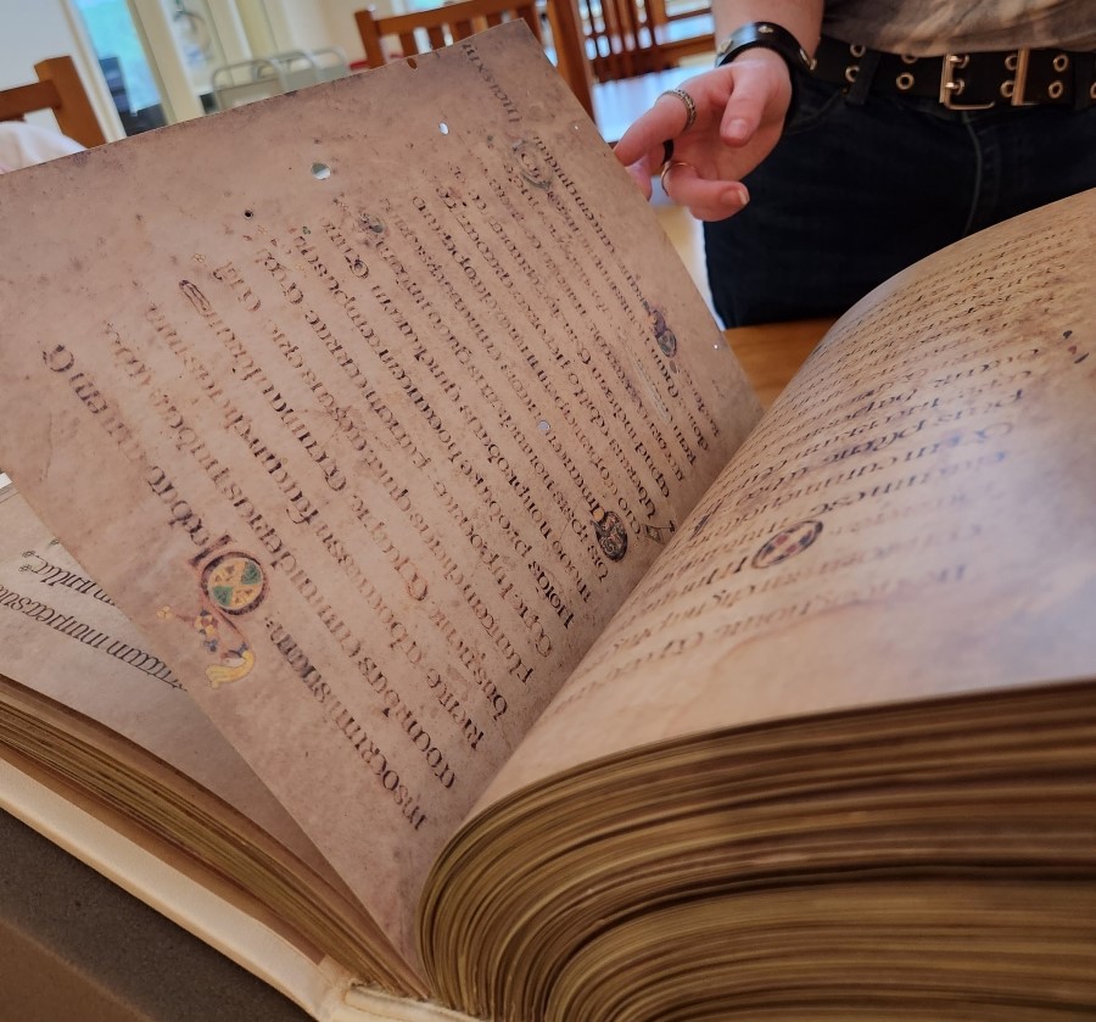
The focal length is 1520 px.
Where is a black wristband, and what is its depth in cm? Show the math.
Location: (767, 43)
Opposite edges: (733, 32), (809, 72)
Size in pixels = √((809 − 733)² + (72 − 32)²) = 86 px
Actual size ≈ 6.5 cm
Distance from the camera = focal length × actual size / size in pixels = 1520 × 6.5 / 86 = 114.9 cm
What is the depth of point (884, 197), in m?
1.325
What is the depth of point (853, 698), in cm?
59.8
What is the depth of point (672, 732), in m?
0.625
